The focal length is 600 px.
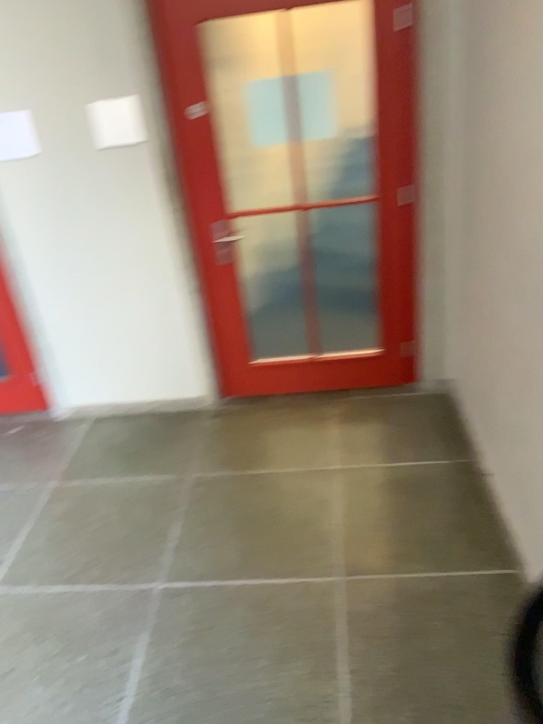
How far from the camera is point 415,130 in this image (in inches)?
113

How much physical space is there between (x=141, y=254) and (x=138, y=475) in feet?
3.77

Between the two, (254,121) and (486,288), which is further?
(254,121)

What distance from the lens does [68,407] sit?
3.66 m

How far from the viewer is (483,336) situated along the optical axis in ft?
8.52

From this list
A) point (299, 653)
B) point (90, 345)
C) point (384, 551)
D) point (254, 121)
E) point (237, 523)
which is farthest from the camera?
point (90, 345)

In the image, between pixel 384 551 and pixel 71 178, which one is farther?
pixel 71 178

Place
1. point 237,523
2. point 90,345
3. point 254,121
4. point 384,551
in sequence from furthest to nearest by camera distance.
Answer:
point 90,345, point 254,121, point 237,523, point 384,551

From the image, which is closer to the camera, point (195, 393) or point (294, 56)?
point (294, 56)

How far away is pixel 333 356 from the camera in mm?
3506

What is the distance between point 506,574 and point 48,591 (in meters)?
1.81

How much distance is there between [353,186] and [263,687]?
7.45 feet

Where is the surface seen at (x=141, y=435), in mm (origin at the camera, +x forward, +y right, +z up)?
(3396, -738, -425)

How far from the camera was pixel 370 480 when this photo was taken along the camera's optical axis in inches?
111

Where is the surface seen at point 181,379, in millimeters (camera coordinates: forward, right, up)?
(3557, -539, -112)

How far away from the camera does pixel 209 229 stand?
314 centimetres

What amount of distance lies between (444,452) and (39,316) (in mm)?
2307

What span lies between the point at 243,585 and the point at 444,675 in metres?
0.80

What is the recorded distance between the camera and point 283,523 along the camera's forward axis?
2.65 metres

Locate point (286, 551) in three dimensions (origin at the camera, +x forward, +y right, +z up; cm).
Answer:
(250, 5, -79)

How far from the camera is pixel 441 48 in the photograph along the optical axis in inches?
104

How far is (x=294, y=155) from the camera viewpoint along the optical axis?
2998 mm

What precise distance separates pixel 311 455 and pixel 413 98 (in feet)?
5.84
